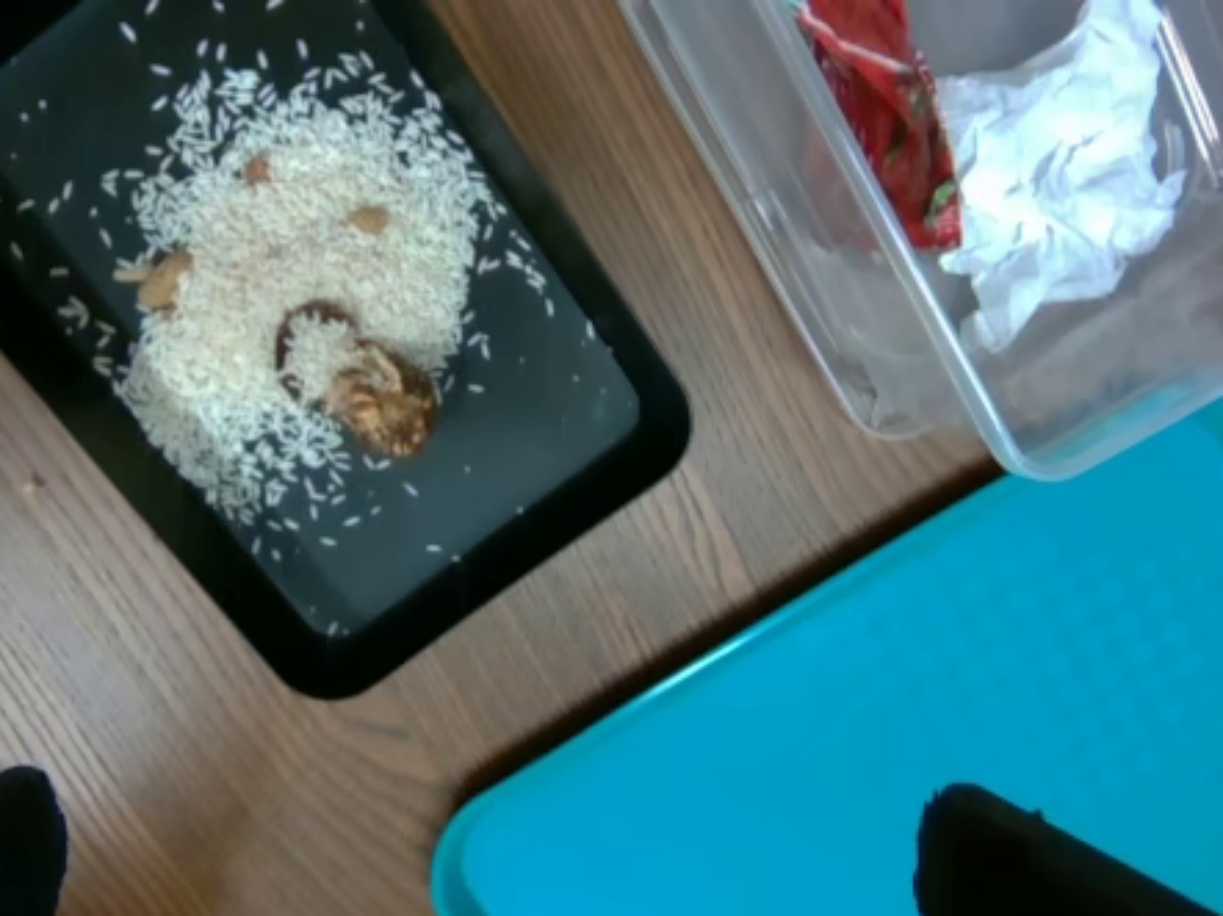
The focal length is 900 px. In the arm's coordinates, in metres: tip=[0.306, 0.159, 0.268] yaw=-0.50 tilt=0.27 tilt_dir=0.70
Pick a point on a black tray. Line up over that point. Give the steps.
Black tray: at (563, 438)
Going straight down, the gripper lands at: (427, 447)
Gap right in the picture ≈ 0.055 m
Gap up in the picture ≈ 0.004 m
Picture right, in the arm's axes = (cos(yaw), sin(yaw)) = (cos(-0.50), sin(-0.50)) = (0.878, -0.479)
Picture up, in the arm's axes = (-sin(yaw), cos(yaw)) = (0.479, 0.878)
Move = gap right × picture right + gap up × picture up = 0.055 × (0.878, -0.479) + 0.004 × (0.479, 0.878) = (0.050, -0.023) m
Target = tip + move = (0.306, 0.159) + (0.050, -0.023) = (0.356, 0.136) m
Distance to move = √(0.050² + (-0.023)²) = 0.055 m
Lined up to begin with (within 0.02 m)? 0.055 ≥ 0.02, so no
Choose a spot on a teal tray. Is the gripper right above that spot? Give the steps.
Teal tray: at (1086, 651)
Going straight down, the gripper lands at: (427, 447)
Gap right in the picture ≈ 0.298 m
Gap up in the picture ≈ -0.095 m
Picture right, in the arm's axes = (cos(yaw), sin(yaw)) = (cos(-0.50), sin(-0.50)) = (0.878, -0.479)
Picture up, in the arm's axes = (-sin(yaw), cos(yaw)) = (0.479, 0.878)
Move = gap right × picture right + gap up × picture up = 0.298 × (0.878, -0.479) + (-0.095) × (0.479, 0.878) = (0.216, -0.226) m
Target = tip + move = (0.306, 0.159) + (0.216, -0.226) = (0.522, -0.067) m
Distance to move = √(0.216² + (-0.226)²) = 0.313 m
Lined up (within 0.02 m)? 0.313 ≥ 0.02, so no
